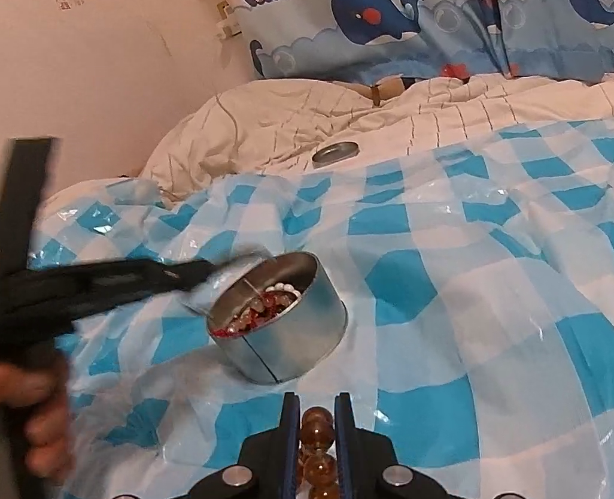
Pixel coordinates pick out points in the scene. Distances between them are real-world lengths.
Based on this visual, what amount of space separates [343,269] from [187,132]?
758mm

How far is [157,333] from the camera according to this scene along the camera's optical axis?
33.7 cm

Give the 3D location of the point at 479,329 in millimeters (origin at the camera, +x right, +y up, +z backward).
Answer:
(96, -41, -186)

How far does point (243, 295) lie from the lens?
1.026 feet

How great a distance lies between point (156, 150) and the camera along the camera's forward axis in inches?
37.39

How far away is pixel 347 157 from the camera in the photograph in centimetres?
71.4

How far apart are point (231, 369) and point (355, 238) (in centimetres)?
15.2

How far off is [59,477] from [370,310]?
234 millimetres

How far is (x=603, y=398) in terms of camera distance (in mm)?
117

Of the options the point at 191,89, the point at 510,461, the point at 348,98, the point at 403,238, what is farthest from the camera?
the point at 191,89

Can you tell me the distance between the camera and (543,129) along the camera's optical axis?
17.66 inches

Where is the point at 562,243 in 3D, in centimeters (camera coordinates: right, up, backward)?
(18.2, 1.3, -22.0)

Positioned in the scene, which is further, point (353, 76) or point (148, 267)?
point (353, 76)

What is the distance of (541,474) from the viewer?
0.11 m

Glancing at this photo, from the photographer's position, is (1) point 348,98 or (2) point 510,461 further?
(1) point 348,98

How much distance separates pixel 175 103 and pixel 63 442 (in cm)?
126.6

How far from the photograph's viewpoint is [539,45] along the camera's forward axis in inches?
28.88
